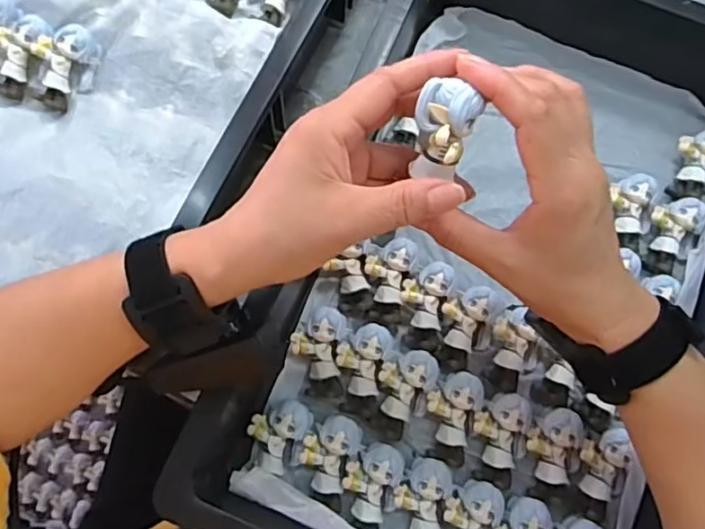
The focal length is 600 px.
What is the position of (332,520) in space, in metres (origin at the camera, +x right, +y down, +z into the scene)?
(-0.012, 0.148, 0.350)

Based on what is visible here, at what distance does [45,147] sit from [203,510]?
290mm

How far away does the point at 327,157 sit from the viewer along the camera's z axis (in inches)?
10.48

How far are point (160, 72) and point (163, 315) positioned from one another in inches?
9.82

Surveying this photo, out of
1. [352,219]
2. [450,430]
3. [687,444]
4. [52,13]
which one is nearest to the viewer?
[352,219]

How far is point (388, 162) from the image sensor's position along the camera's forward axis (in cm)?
31.4

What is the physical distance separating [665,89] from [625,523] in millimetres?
348

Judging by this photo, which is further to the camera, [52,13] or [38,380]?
[52,13]

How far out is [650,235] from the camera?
0.478m

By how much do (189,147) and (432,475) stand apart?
29.2 cm

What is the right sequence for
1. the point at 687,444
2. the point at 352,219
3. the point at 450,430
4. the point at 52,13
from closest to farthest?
the point at 352,219 → the point at 687,444 → the point at 450,430 → the point at 52,13

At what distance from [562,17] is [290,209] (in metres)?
0.326

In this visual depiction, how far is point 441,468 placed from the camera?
0.411m

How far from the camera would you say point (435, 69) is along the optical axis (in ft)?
0.911

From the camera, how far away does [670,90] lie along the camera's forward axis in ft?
1.669

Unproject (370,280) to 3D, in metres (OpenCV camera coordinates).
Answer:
(0.014, 0.012, 0.456)

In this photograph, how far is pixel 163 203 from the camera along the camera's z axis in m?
0.439

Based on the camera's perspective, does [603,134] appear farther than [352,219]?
Yes

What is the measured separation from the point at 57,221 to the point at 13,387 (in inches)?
6.96

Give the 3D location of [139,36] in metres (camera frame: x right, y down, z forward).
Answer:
(-0.162, -0.173, 0.459)

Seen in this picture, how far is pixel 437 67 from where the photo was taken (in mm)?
278

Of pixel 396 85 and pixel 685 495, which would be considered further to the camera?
pixel 685 495

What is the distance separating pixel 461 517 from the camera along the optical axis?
1.315 feet
